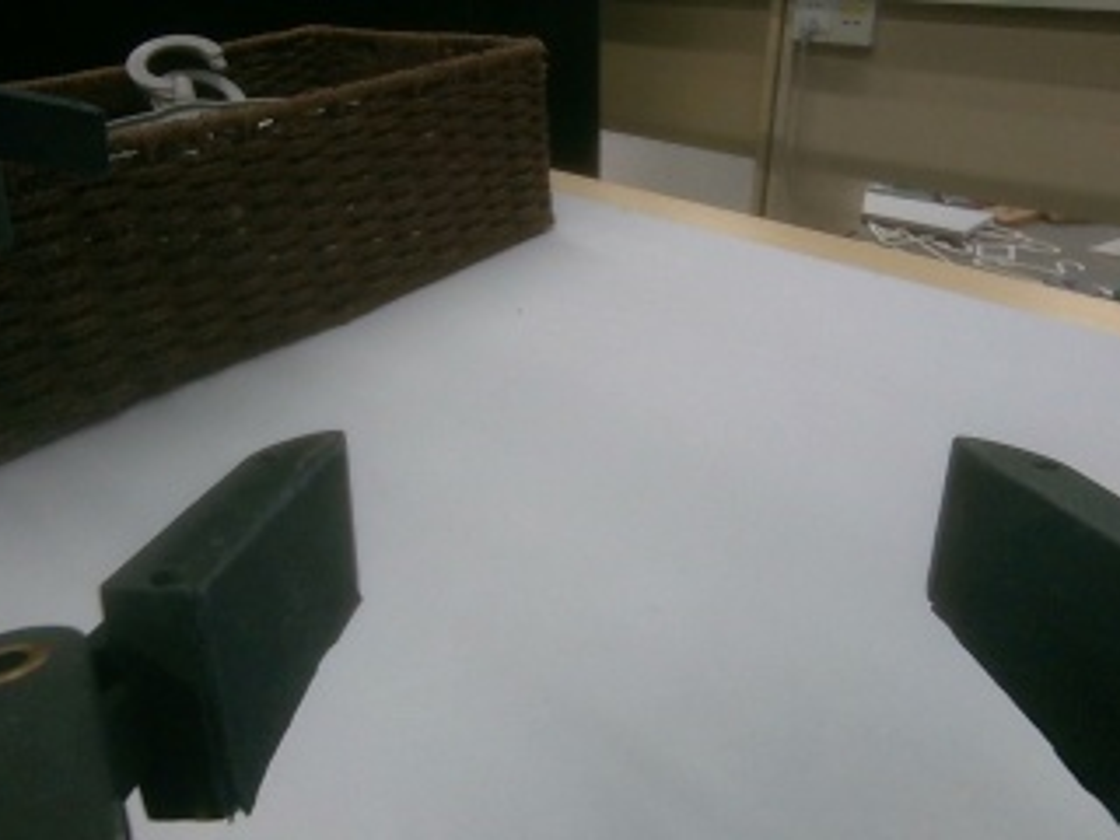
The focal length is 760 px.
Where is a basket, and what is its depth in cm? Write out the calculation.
Pixel: (288, 208)
Opposite edges: (158, 123), (256, 351)
Apparent span = sqrt((256 - 158)^2 + (351 - 123)^2) = 248 px
Physical span: about 11.6 cm
Distance = focal length * physical span / apparent span = 760 * 11.6 / 248 = 35.5 cm
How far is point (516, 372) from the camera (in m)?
0.384
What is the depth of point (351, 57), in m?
0.608
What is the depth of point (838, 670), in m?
0.233
